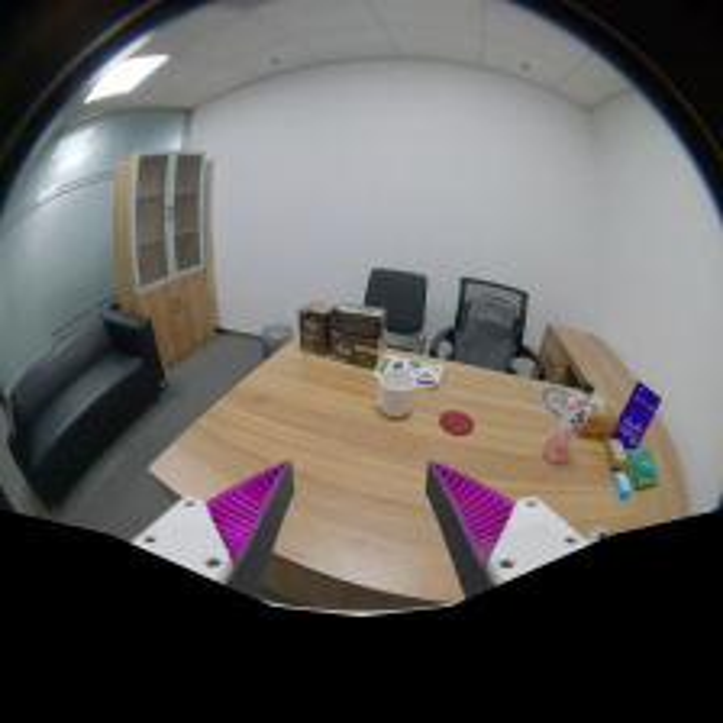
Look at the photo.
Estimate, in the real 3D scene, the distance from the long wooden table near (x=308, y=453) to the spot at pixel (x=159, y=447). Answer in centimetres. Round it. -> 137 cm
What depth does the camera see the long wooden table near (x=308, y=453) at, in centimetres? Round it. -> 55 cm
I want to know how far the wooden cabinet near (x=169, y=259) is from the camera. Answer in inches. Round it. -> 70 in
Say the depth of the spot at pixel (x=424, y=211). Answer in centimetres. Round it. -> 165 cm
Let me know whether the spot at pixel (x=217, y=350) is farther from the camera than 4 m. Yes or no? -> No
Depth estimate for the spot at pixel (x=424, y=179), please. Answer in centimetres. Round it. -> 154 cm
